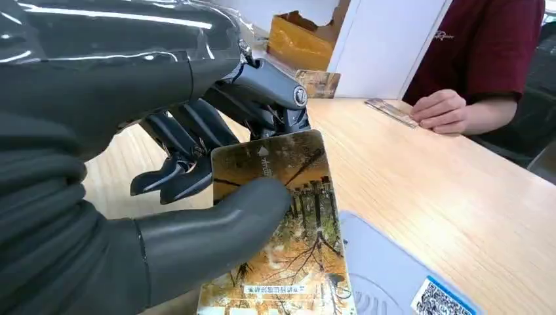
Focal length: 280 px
From the viewpoint of this photo, pixel <452, 112> is 417 millimetres away.
The distance between the camera and pixel <273, 52> comes out to 508 millimetres.
Along the camera's viewing axis, pixel <526, 39> is 492 millimetres out.
The real-world distance between pixel <452, 112> and pixel <273, 52> is approximately 312 millimetres.
